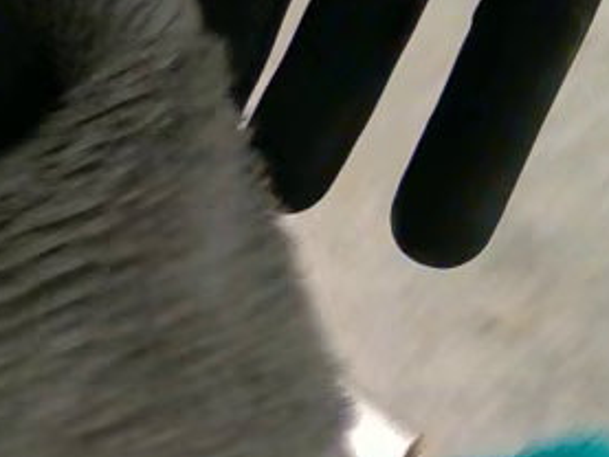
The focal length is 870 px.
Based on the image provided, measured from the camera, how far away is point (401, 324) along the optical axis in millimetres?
638

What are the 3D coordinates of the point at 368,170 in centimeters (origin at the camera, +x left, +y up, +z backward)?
(-4.2, 4.0, -61.1)

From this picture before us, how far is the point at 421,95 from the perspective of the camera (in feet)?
1.933

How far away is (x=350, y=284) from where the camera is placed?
0.637 meters

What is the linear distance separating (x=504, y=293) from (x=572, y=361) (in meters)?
0.065

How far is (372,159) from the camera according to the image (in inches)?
23.95

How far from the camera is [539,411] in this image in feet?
2.085

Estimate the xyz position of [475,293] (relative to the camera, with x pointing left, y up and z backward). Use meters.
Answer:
(-0.116, -0.045, -0.620)

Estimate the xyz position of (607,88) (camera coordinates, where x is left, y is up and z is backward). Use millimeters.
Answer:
(-183, 85, -562)

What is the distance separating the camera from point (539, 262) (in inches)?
23.82

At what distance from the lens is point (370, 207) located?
0.617 metres

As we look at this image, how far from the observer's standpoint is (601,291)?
0.602m

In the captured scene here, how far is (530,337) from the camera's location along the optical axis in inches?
24.44
